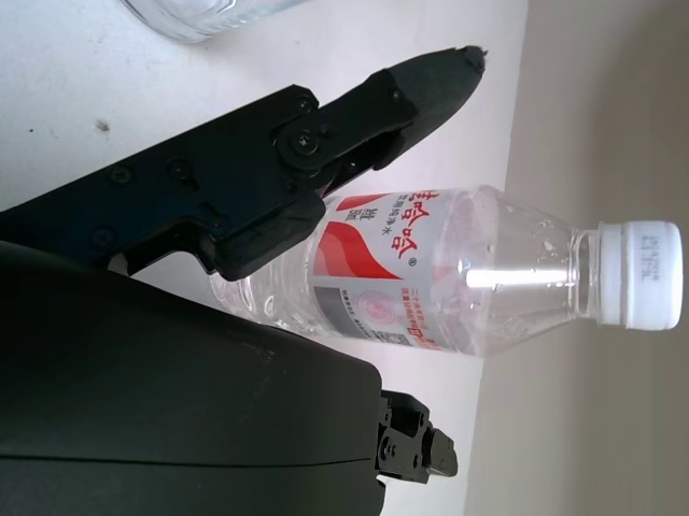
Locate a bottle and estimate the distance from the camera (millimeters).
(452, 282), 124 millimetres
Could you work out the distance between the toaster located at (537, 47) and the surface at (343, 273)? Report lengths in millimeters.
Not in the image.
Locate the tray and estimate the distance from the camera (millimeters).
No tray in this image.
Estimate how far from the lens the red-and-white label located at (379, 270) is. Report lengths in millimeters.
132
